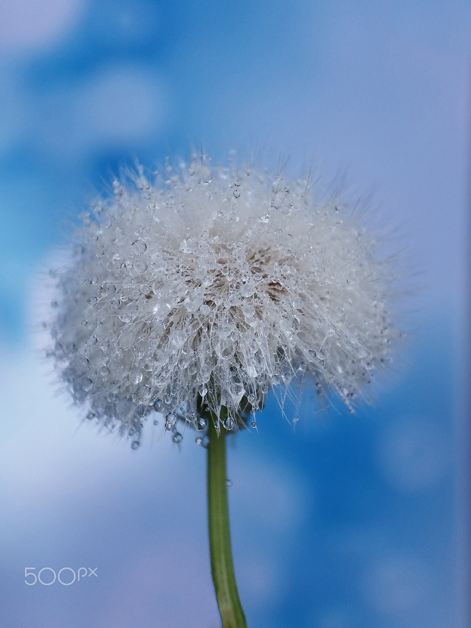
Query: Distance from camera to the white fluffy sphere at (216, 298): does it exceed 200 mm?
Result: No
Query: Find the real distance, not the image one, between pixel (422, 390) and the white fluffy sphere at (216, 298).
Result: 36 mm
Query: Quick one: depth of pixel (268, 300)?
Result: 101 mm
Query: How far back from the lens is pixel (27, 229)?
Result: 113 mm
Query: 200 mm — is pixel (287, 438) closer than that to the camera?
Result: Yes
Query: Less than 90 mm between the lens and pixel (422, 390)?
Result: No
